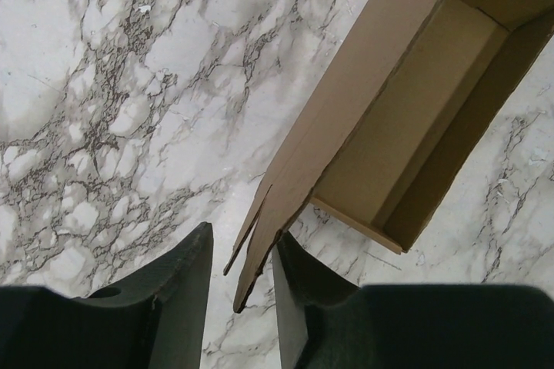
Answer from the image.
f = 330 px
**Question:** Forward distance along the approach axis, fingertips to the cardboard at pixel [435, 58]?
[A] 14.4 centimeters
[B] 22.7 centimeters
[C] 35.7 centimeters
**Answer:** A

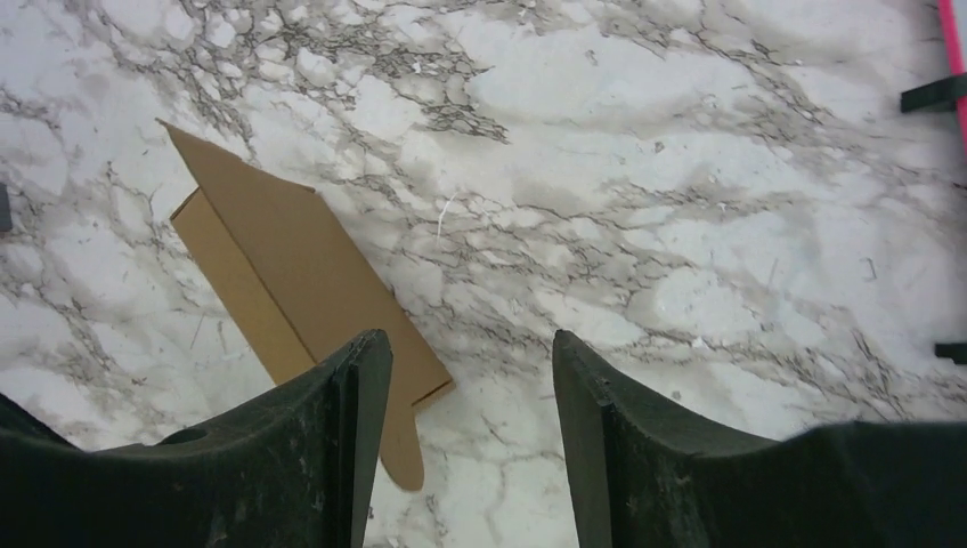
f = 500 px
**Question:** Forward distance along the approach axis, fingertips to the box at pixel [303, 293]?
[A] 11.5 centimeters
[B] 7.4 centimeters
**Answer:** B

